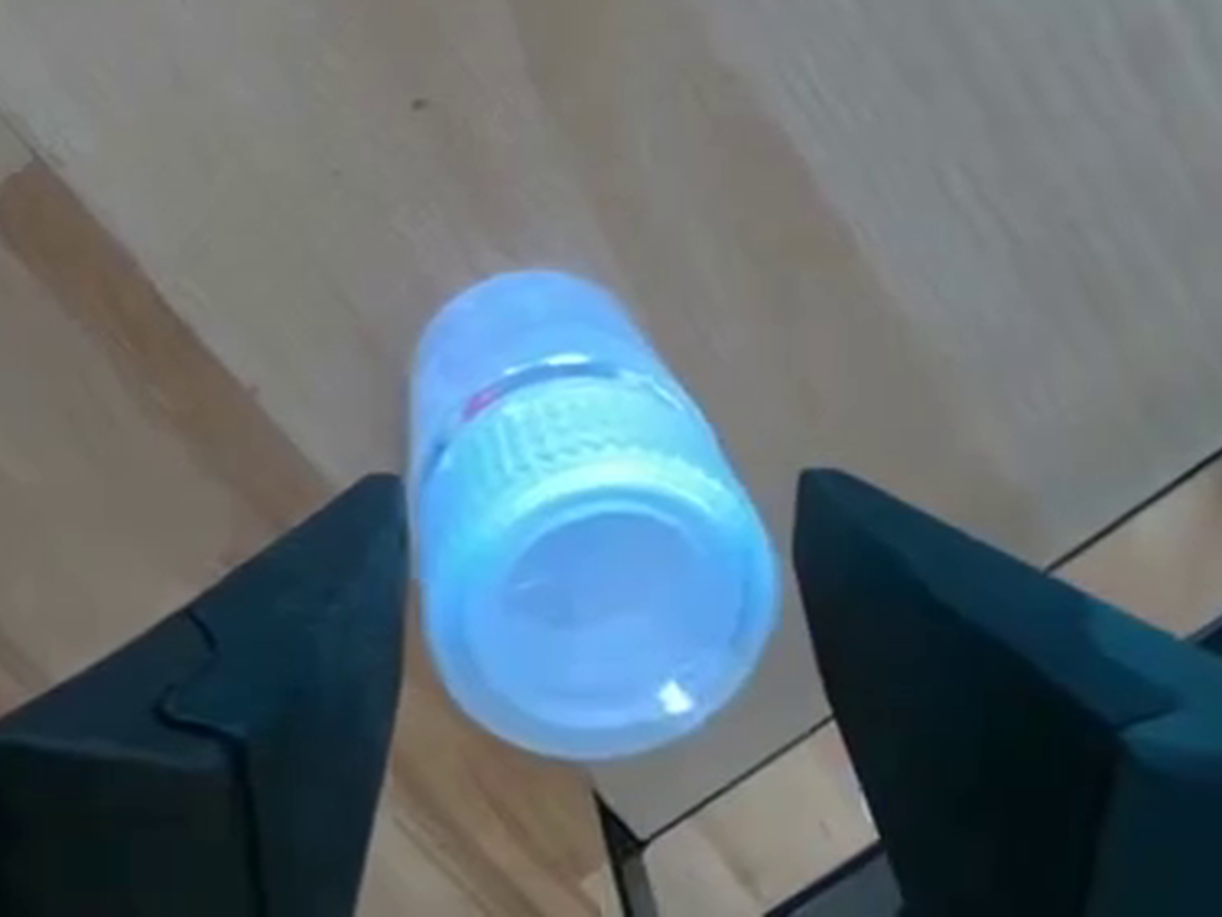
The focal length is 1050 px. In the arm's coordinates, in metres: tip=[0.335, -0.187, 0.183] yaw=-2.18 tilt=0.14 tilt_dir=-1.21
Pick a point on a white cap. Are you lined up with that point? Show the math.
White cap: pixel (580, 544)
Where the gripper would land: (619, 515)
Gap right in the picture ≈ -0.007 m
Gap up in the picture ≈ 0.006 m (measured in the arm's xy plane; from this camera angle, the point appears below the landing spot)
Picture right, in the arm's axes = (cos(yaw), sin(yaw)) = (cos(-2.18), sin(-2.18)) = (-0.572, -0.820)
Picture up, in the arm's axes = (-sin(yaw), cos(yaw)) = (0.820, -0.572)
Move = gap right * picture right + gap up * picture up = -0.007 * (-0.572, -0.820) + 0.006 * (0.820, -0.572) = (0.009, 0.002) m
New position = tip + move = (0.335, -0.187) + (0.009, 0.002) = (0.344, -0.185) m
Length of the move = sqrt(0.009^2 + 0.002^2) = 0.009 m
Lined up (within 0.02 m)? 0.009 < 0.02, so yes
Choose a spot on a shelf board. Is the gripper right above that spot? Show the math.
Shelf board: pixel (921, 40)
Where the gripper would land: (619, 515)
Gap right in the picture ≈ 0.048 m
Gap up in the picture ≈ 0.049 m
Picture right, in the arm's axes = (cos(yaw), sin(yaw)) = (cos(-2.18), sin(-2.18)) = (-0.572, -0.820)
Picture up, in the arm's axes = (-sin(yaw), cos(yaw)) = (0.820, -0.572)
Move = gap right * picture right + gap up * picture up = 0.048 * (-0.572, -0.820) + 0.049 * (0.820, -0.572) = (0.013, -0.067) m
New position = tip + move = (0.335, -0.187) + (0.013, -0.067) = (0.348, -0.254) m
Length of the move = sqrt(0.013^2 + (-0.067)^2) = 0.068 m
Lined up (within 0.02 m)? 0.068 >= 0.02, so no
